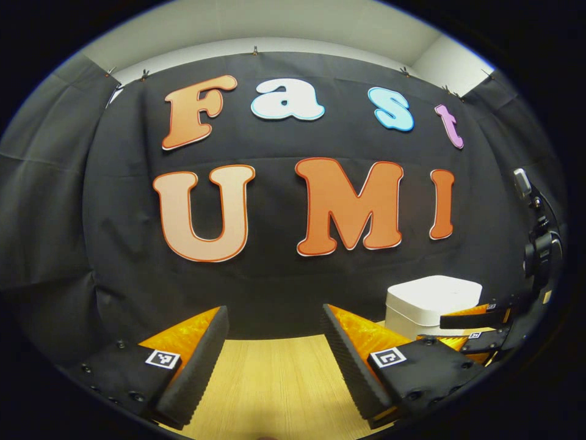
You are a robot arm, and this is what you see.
How far into the scene is the spot at (395, 180), counting from the camera? Measure in centimeters. Roughly is fine.
Answer:
55
If I'm looking through this camera, how far away is the spot at (357, 113)? Measure in centimeters. Roughly is fine.
Answer:
56
Where along the depth axis is the spot at (257, 82), counting from the camera? Measure in centimeters. Roughly is fine.
Answer:
53
does the spot at (128, 253) sit closer to the lens than the spot at (363, 88) does
Answer:
yes
Taking depth into account, what's the distance between the spot at (230, 89) and the spot at (395, 180)? Measure in centimeters. Roughly is fine.
Answer:
66
Where along the depth axis is the spot at (342, 339), counting from the camera? Measure in centimeters. Roughly is fine.
Answer:
9
